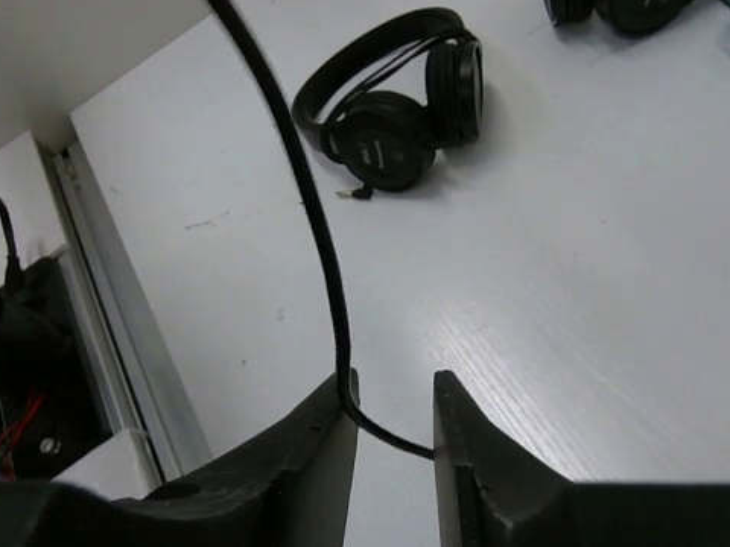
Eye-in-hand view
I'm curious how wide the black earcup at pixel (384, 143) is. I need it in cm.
Approx. 6.7 cm
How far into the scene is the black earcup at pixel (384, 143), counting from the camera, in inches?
Approx. 15.6 in
